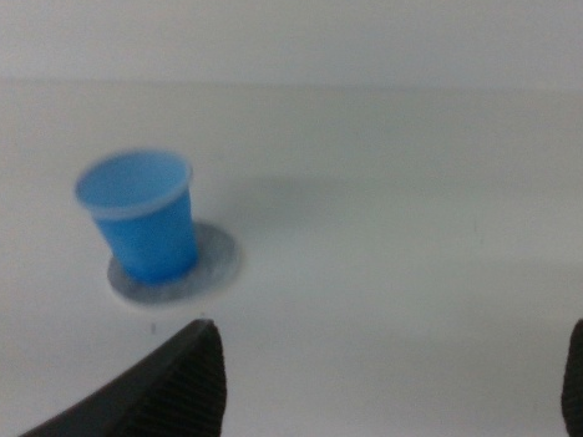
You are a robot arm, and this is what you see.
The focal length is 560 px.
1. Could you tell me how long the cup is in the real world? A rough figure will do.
9 centimetres
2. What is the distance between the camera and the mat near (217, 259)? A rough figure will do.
40 centimetres
